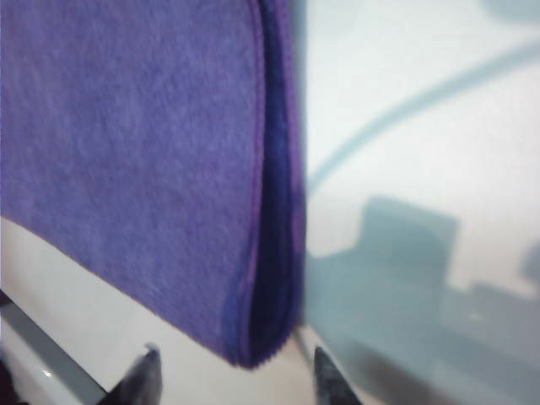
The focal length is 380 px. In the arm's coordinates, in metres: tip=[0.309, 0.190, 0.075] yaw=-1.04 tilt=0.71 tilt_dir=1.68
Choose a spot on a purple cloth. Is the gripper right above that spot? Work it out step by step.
Purple cloth: pixel (150, 148)
Spot straight below the gripper: (327, 287)
Gap right in the image ≈ -0.074 m
Gap up in the image ≈ 0.040 m
Image right, in the arm's axes = (cos(yaw), sin(yaw)) = (cos(-1.04), sin(-1.04)) = (0.506, -0.862)
Image up, in the arm's axes = (-sin(yaw), cos(yaw)) = (0.862, 0.506)
Move = gap right × image right + gap up × image up = -0.074 × (0.506, -0.862) + 0.040 × (0.862, 0.506) = (-0.003, 0.084) m
New position = tip + move = (0.309, 0.190) + (-0.003, 0.084) = (0.306, 0.274) m
Length of the move = √((-0.003)² + 0.084²) = 0.084 m
Lined up (within 0.02 m)? 0.084 ≥ 0.02, so no
